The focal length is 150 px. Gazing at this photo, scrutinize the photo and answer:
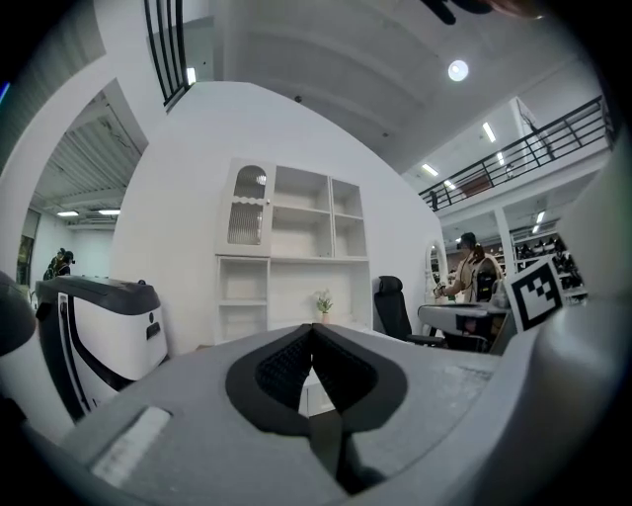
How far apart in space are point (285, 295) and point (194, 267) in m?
0.674

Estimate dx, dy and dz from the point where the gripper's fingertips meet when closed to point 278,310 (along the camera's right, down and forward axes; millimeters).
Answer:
(-256, 370, 893)

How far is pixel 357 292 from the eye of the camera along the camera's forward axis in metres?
1.141

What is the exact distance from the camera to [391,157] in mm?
4535

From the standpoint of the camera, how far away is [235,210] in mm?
780

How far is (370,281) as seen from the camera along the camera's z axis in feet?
3.360

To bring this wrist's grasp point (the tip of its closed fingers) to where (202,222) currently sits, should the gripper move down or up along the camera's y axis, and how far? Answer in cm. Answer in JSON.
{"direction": "up", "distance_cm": 25.7}

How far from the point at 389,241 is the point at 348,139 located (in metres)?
1.401

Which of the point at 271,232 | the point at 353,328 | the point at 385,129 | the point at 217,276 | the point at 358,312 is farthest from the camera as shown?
the point at 385,129

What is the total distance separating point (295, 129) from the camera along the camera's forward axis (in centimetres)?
136.6

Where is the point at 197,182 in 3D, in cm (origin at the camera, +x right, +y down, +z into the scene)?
(-91.7, -54.2, 93.5)

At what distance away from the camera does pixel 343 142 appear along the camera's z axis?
1.594m

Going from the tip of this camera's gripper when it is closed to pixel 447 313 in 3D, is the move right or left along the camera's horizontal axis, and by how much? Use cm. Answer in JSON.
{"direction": "right", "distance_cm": 15.9}

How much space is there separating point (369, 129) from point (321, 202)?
4905 millimetres

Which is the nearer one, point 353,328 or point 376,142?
point 353,328

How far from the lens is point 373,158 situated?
1.755m

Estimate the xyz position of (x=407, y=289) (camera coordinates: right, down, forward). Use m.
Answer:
(1.044, 0.424, 1.487)

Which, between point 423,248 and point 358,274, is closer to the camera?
point 358,274

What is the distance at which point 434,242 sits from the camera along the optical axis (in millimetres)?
1880

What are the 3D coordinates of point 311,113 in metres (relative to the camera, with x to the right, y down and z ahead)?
(-0.031, -1.813, 1.544)

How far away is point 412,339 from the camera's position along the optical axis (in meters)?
0.808

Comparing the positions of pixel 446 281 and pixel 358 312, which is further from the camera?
pixel 446 281

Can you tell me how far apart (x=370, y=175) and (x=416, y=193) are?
1.005 metres

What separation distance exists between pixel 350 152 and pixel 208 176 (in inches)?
60.38

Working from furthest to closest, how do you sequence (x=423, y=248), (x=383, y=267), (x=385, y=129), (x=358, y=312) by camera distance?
1. (x=385, y=129)
2. (x=423, y=248)
3. (x=383, y=267)
4. (x=358, y=312)

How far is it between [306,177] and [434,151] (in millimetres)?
5905

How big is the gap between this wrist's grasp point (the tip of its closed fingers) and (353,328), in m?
1.051
